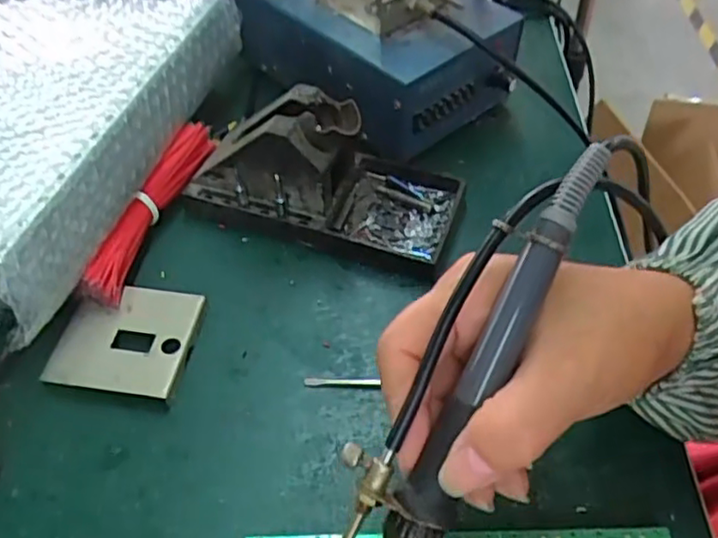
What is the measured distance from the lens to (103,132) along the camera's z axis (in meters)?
0.345

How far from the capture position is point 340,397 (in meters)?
0.325

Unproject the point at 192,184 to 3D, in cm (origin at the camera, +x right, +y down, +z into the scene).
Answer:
(-10.3, -5.2, 40.4)

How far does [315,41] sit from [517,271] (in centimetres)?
28.2

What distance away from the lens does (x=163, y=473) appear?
0.298 meters

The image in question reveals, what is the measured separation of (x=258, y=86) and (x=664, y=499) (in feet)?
1.299

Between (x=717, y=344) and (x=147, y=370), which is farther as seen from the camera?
(x=147, y=370)

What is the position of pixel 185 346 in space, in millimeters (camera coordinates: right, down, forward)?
(-88, 40, 333)

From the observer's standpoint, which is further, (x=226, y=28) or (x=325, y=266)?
(x=226, y=28)

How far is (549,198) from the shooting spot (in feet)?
0.703

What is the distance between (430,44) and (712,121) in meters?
0.811

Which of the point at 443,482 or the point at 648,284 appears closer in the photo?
the point at 443,482

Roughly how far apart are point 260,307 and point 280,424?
2.90 inches

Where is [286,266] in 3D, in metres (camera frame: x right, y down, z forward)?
(-0.043, -0.002, 0.380)

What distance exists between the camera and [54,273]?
1.034 feet

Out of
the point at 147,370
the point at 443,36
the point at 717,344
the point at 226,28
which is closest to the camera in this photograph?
the point at 717,344

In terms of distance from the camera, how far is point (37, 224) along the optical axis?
30.4 centimetres

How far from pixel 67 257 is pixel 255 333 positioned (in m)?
0.101

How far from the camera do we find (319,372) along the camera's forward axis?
0.333 metres

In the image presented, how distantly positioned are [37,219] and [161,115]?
113 mm

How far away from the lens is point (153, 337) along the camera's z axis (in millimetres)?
338

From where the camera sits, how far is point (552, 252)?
0.207 metres

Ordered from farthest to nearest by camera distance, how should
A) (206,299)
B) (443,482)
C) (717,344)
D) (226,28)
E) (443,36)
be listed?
(226,28) → (443,36) → (206,299) → (717,344) → (443,482)
